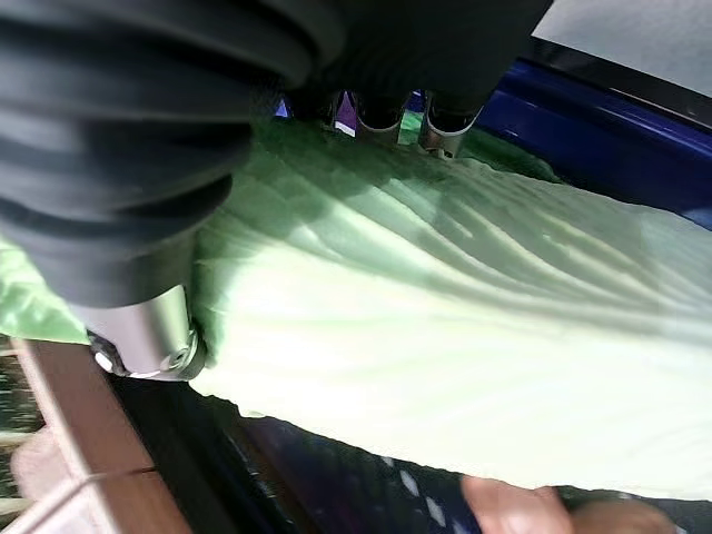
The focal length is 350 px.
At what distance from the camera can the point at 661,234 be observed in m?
0.096

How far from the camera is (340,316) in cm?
7.9

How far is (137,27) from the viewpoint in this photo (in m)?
0.035

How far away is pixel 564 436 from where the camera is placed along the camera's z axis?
0.288 ft

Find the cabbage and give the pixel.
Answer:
[445, 335]

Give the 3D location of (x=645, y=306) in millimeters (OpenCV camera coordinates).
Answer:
(72, 5, 82)

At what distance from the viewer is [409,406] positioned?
87 millimetres

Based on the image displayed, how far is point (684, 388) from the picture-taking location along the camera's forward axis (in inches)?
3.14

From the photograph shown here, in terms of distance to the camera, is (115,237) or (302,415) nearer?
(115,237)

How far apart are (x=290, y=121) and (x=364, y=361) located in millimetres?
69

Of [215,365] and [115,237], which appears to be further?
[215,365]

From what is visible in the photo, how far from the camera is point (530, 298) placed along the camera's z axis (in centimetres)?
7.8

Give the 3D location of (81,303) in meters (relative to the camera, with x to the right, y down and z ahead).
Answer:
(-0.045, 0.003, 0.062)

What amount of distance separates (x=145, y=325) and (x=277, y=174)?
4.5cm

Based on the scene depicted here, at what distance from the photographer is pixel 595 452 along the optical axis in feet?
0.294

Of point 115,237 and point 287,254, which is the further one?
point 287,254
